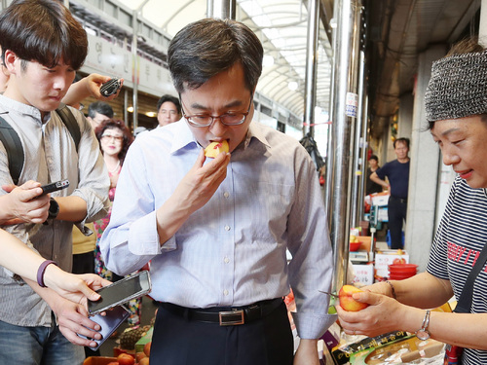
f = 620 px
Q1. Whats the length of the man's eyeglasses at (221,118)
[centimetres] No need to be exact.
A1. 12cm

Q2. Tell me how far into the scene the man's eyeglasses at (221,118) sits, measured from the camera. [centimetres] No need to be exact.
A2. 115cm

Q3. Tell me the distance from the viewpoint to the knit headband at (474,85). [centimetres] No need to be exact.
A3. 111cm

